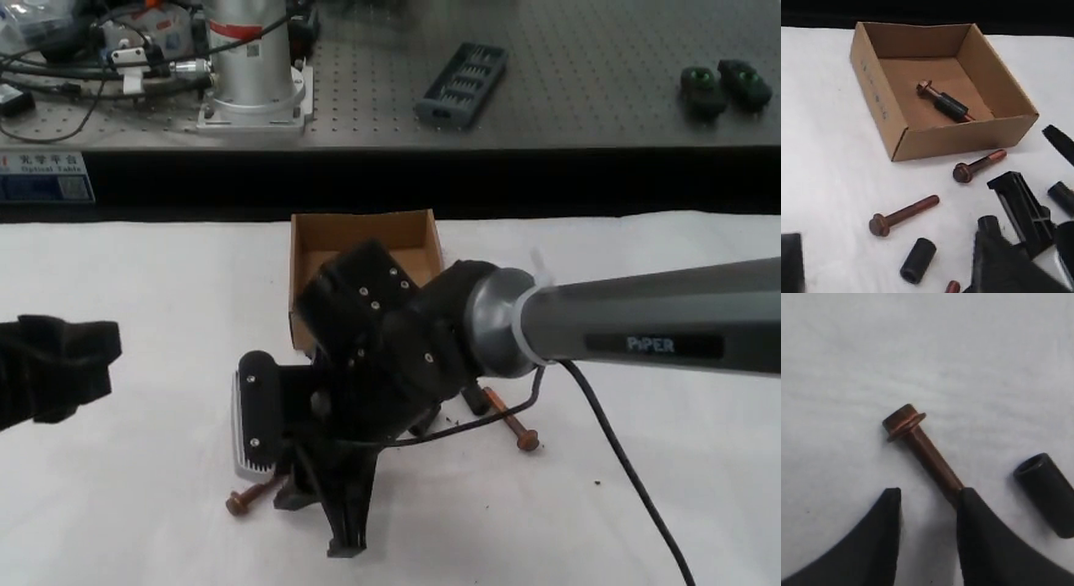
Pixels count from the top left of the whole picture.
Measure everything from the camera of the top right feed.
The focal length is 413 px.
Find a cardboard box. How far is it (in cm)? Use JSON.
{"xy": [958, 138], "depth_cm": 40.4}
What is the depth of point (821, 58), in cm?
47.2
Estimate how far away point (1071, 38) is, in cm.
64.4
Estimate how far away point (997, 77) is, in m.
0.463
